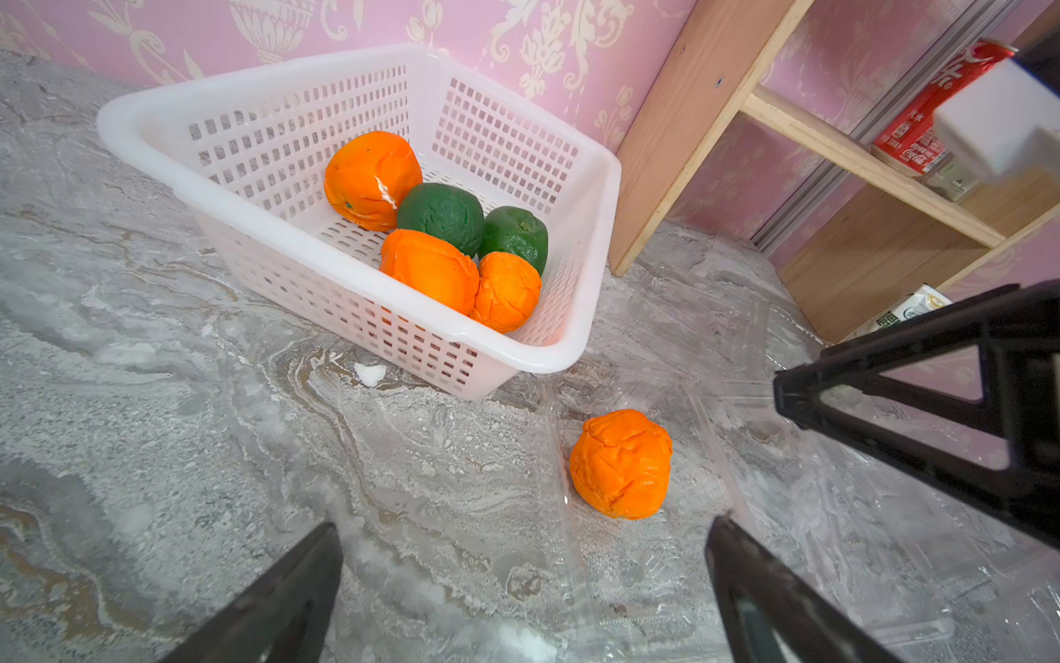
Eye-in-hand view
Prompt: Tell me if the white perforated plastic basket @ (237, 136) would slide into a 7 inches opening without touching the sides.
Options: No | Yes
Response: No

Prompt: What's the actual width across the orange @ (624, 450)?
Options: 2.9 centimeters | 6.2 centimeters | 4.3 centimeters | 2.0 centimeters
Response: 6.2 centimeters

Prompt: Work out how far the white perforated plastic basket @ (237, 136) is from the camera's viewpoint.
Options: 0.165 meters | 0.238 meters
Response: 0.238 meters

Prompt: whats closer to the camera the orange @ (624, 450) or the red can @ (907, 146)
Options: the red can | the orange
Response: the orange

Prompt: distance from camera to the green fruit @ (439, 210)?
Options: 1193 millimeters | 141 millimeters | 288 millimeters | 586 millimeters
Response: 288 millimeters

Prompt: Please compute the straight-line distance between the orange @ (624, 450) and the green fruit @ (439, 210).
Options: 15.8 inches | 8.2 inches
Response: 8.2 inches

